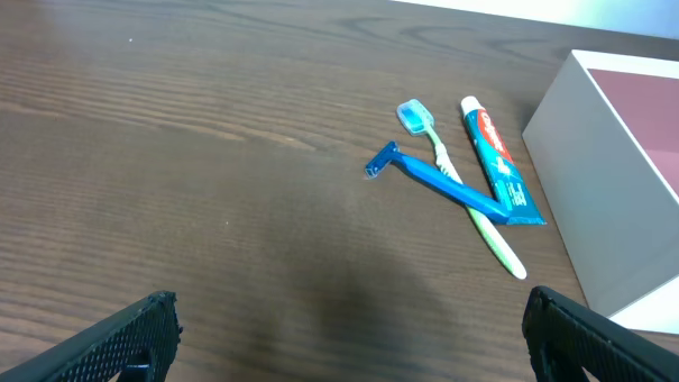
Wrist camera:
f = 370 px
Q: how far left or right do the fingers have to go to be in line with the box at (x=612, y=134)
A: Close to 17.5 cm to the right.
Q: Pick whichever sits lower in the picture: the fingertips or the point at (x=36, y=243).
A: In the picture, the fingertips appear lower than the point at (x=36, y=243).
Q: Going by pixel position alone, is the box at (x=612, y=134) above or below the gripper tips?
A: In the image, the box at (x=612, y=134) is above the gripper tips.
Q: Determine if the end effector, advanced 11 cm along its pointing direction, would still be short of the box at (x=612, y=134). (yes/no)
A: Yes
